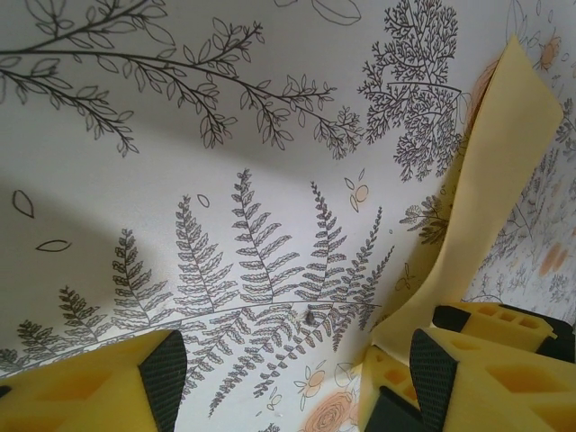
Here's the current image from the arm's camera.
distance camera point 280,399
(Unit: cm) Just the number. 16.7
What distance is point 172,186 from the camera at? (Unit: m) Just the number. 0.097
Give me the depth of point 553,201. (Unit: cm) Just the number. 29.1
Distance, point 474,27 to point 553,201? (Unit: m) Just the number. 0.215
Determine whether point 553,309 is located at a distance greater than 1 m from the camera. Nope
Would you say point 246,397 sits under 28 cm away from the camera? Yep
